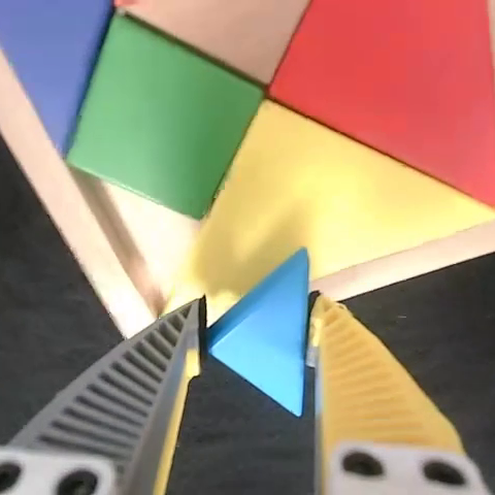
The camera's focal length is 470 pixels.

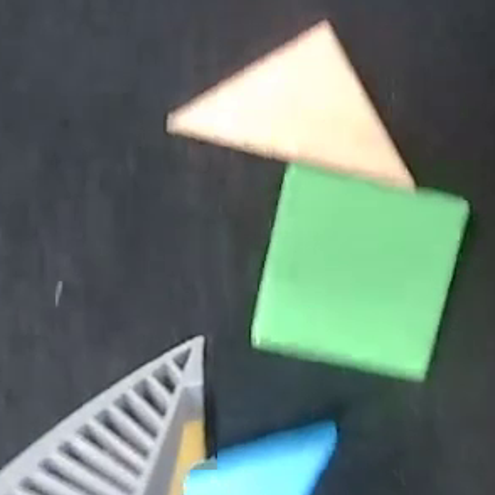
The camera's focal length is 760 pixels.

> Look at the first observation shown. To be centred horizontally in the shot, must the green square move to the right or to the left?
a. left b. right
b
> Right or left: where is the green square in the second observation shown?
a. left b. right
b
